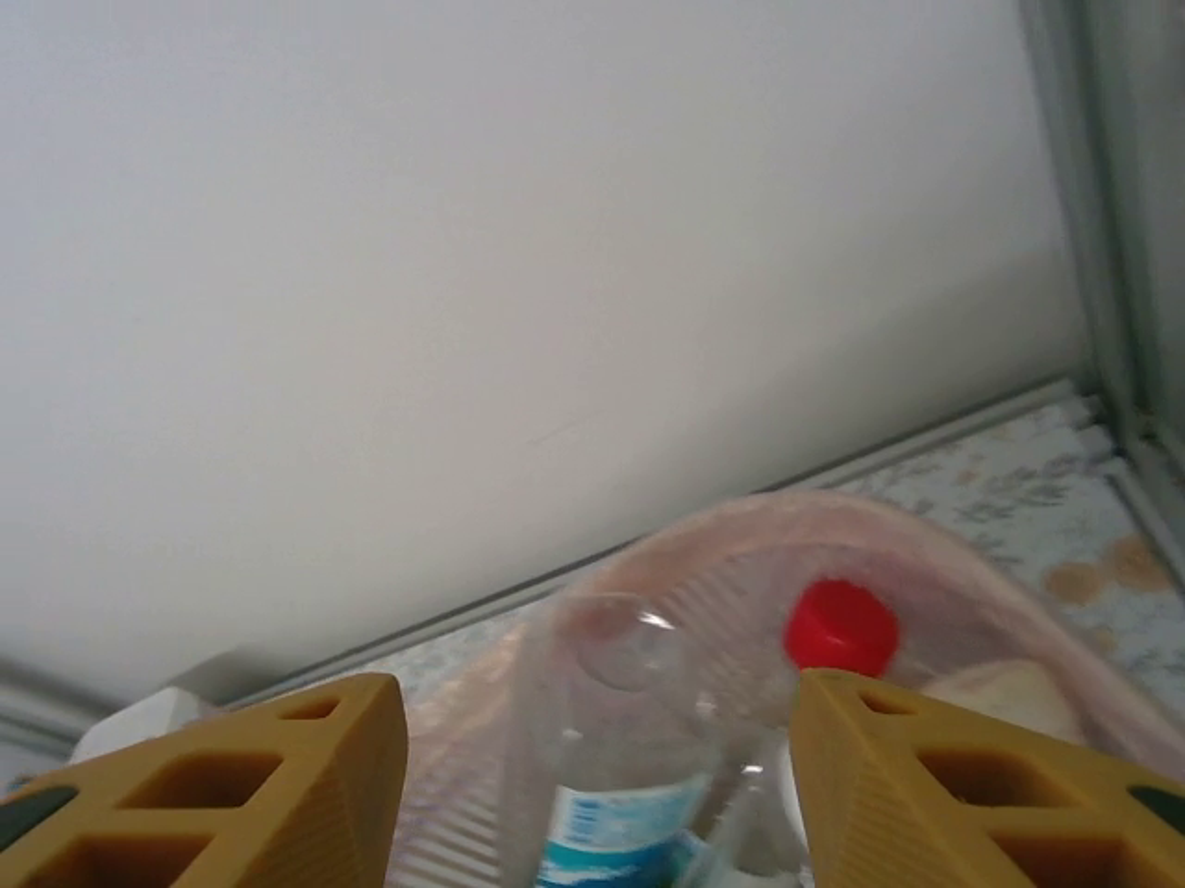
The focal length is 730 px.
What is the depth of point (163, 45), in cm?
39.5
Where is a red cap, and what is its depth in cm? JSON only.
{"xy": [841, 628], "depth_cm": 21.6}
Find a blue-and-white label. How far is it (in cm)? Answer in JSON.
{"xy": [611, 840], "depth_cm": 21.2}
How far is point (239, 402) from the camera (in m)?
0.59
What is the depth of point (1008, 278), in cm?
50.0
